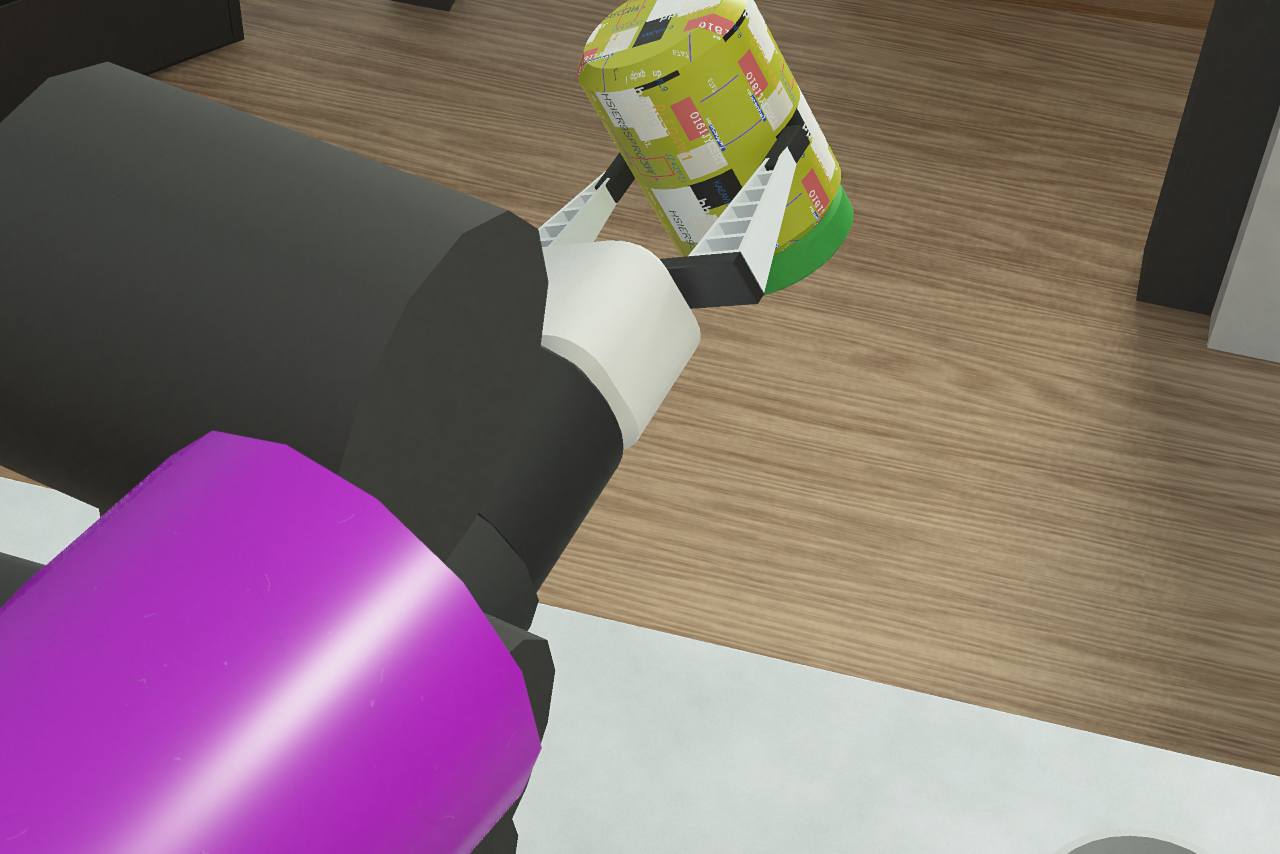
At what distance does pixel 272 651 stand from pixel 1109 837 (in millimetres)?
532

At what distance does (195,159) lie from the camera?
487 millimetres

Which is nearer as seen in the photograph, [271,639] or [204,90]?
[271,639]

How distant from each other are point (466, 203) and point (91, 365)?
91mm

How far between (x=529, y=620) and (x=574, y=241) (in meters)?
0.18

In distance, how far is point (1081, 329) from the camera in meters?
2.19

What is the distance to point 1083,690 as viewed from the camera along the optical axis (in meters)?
1.89

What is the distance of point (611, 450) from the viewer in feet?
2.33

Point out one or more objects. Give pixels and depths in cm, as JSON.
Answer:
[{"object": "jar", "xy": [712, 122], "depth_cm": 77.2}]

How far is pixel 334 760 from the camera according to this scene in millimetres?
299

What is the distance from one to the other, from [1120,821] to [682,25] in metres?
0.38

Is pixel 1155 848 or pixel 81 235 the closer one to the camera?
pixel 81 235

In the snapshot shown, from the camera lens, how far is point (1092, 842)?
0.77m

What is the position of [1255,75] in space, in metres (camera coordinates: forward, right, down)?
(1.979, 0.562, -0.321)

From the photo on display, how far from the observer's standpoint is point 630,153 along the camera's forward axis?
793mm

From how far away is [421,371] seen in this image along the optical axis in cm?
48.1

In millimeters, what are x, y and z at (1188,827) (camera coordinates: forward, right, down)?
(903, 229, 167)
